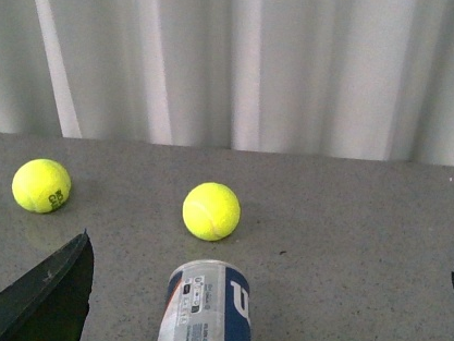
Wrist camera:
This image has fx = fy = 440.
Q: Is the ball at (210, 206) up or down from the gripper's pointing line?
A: down
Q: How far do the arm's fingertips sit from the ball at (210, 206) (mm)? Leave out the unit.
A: 406
